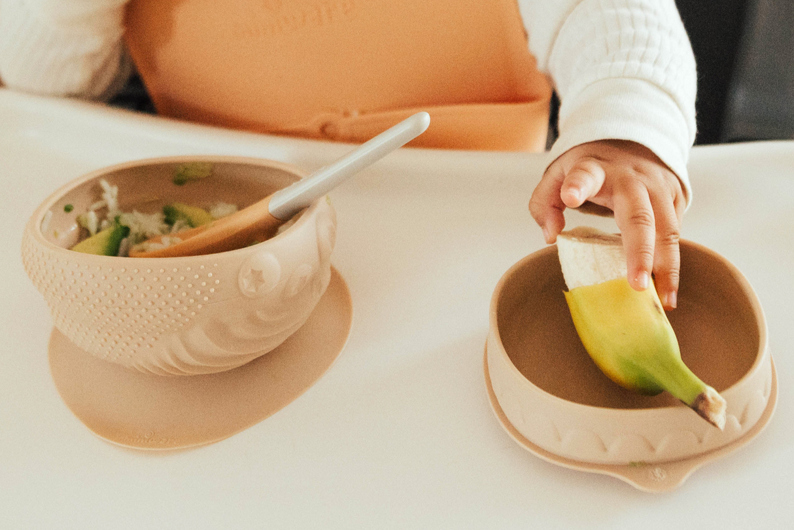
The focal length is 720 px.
What's the length of the vector from the peeled banana at (626,324) to the avocado slice at (104,241)?
Straight-line distance, the peeled banana at (626,324) to the avocado slice at (104,241): 220 mm.
Given the peeled banana at (626,324) and the avocado slice at (104,241), return the one farther from the camera.
In this photo, of the peeled banana at (626,324) and the avocado slice at (104,241), the more distant one is the avocado slice.
What's the camera depth reading for the point at (350,360)?
Measured from the camera, the point at (350,360) is 315 mm away.
From the camera, how far is the point at (186,413)?
From where the picture was taken, the point at (186,413) is about 296 mm away.
For this image, determine the depth of the point at (716,336).
In this image, the depth of the point at (716,336) is roughly 284 mm.
From this vantage point, how far off is the point at (445,428)?
The camera depth at the point at (445,428) is 283 mm.
